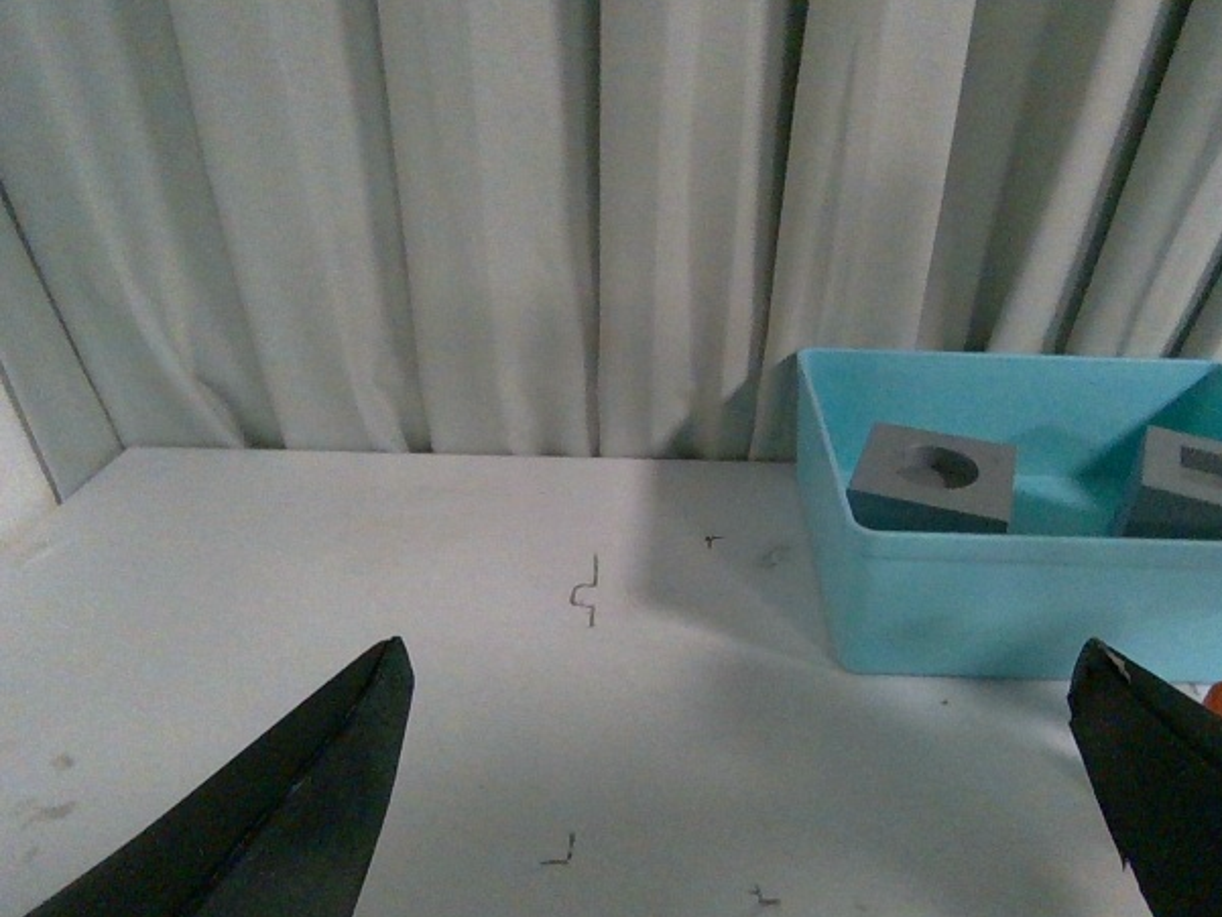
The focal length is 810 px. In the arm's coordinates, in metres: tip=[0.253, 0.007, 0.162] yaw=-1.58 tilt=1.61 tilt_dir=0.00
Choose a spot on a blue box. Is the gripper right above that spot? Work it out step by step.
Blue box: pixel (1005, 606)
Where the gripper would land: below the picture
Gap right in the picture ≈ 0.182 m
Gap up in the picture ≈ 0.262 m
Picture right, in the arm's axes = (cos(yaw), sin(yaw)) = (cos(-1.58), sin(-1.58)) = (-0.009, -1.000)
Picture up, in the arm's axes = (-sin(yaw), cos(yaw)) = (1.000, -0.009)
Move = gap right × picture right + gap up × picture up = 0.182 × (-0.009, -1.000) + 0.262 × (1.000, -0.009) = (0.260, -0.184) m
Target = tip + move = (0.253, 0.007) + (0.260, -0.184) = (0.513, -0.177) m
Distance to move = √(0.260² + (-0.184)²) = 0.319 m
Lined up (within 0.02 m)? 0.319 ≥ 0.02, so no
